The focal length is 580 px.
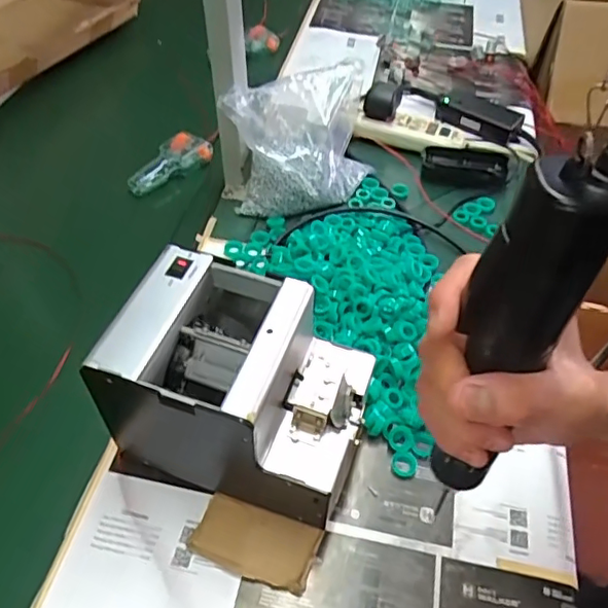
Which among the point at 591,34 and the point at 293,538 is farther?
the point at 591,34

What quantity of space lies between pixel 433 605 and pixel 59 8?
1.06 metres

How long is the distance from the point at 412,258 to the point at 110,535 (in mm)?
401

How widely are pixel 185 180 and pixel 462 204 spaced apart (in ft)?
1.21

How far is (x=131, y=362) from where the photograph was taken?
383 millimetres

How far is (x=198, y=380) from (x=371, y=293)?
236mm

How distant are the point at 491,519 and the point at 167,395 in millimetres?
288

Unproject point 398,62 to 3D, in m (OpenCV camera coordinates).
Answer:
(0.148, -0.378, 0.909)

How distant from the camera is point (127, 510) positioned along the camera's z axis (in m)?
0.46

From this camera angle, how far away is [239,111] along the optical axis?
626 mm

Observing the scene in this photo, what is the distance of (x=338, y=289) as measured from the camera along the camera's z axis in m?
0.59

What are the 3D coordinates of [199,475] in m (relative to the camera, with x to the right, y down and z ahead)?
(-0.086, 0.140, 0.469)

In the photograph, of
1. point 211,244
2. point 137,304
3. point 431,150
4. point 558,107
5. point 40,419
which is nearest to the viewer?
point 137,304

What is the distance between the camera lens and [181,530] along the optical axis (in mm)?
457

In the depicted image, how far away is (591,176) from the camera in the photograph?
19.8 centimetres

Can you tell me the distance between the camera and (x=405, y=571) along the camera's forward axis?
446 mm

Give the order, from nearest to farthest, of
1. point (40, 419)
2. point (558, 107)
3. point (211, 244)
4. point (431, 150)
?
point (211, 244) < point (431, 150) < point (40, 419) < point (558, 107)

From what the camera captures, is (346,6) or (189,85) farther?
(346,6)

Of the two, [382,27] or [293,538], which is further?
[382,27]

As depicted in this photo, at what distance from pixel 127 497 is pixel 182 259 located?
0.20 m

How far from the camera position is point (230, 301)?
18.93 inches

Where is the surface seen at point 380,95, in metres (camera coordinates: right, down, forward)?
(0.100, -0.275, 0.765)

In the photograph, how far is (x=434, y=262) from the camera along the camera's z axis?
2.108 feet
